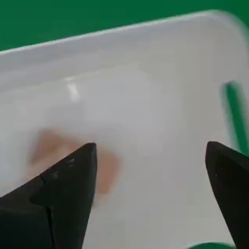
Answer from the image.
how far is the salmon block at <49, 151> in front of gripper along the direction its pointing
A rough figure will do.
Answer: about 0.07 m
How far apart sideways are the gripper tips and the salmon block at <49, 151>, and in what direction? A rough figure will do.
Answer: left by 0.07 m
